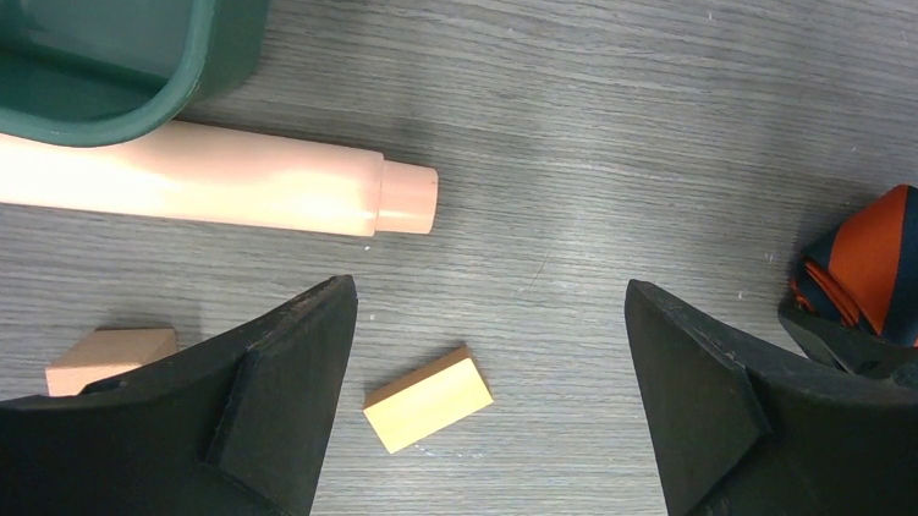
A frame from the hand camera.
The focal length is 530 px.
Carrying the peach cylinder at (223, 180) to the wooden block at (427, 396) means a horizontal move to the right in the frame.
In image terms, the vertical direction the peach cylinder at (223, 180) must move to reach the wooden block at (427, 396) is down.
